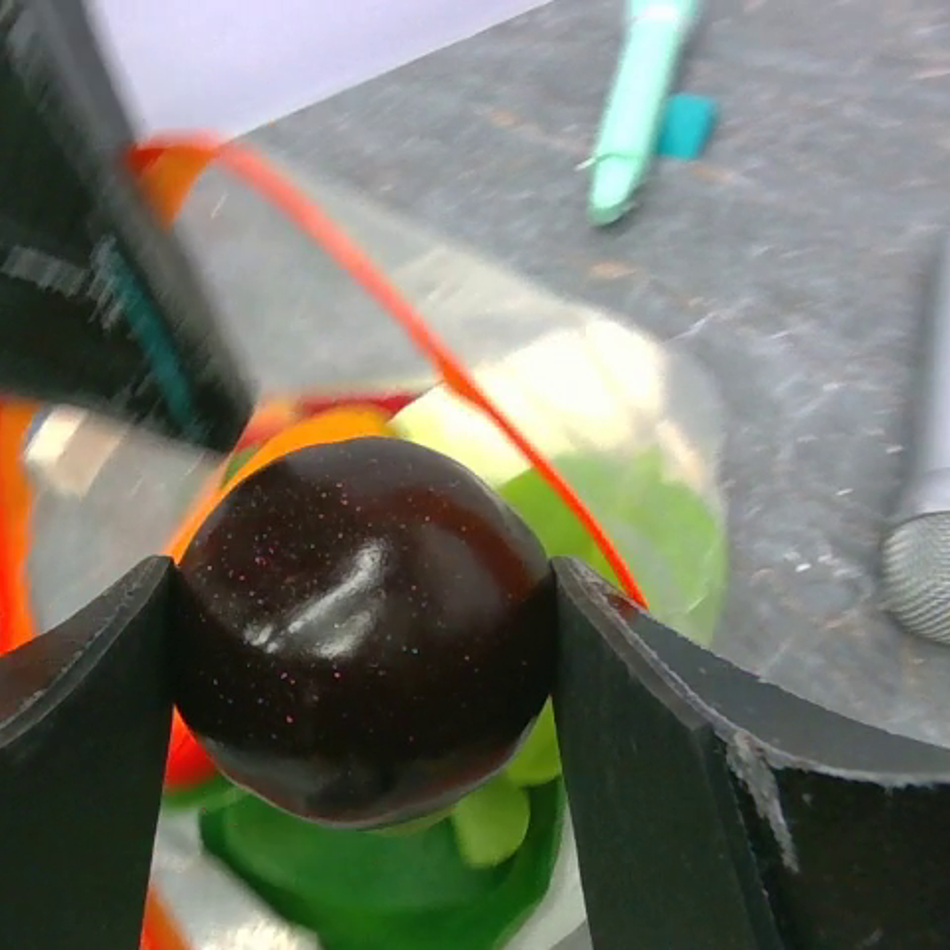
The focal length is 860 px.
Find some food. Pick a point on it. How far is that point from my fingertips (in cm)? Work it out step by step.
Where the fingertips would meet: at (366, 574), depth ≈ 15.0 cm
Food: at (365, 598), depth ≈ 12.0 cm
Ahead = object depth - fingertip depth = 12.0 - 15.0 = -3.0 cm
Right of the fingertips ≈ 0.0 cm
Down from the fingertips ≈ 0.0 cm
Total distance = √(ahead² + right² + down²) = √((-3.0)² + 0.0² + 0.0²) = 3.0 cm
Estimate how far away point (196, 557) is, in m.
0.132
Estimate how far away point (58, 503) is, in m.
0.421
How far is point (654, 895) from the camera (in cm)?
9.1
